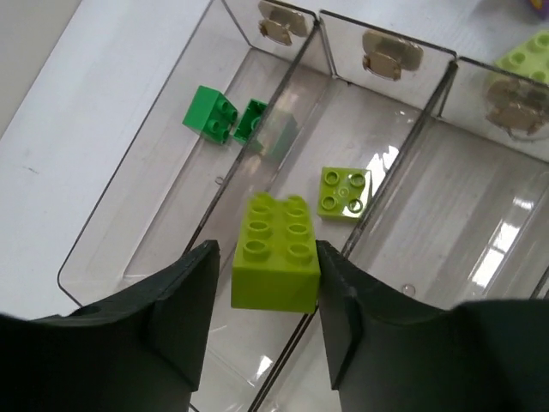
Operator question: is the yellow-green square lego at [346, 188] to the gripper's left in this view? no
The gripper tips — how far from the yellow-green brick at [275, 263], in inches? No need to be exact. around 1 inch
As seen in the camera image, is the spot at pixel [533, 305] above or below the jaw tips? below
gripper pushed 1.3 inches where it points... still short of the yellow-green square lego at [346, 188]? yes
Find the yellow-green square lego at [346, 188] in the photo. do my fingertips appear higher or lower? lower
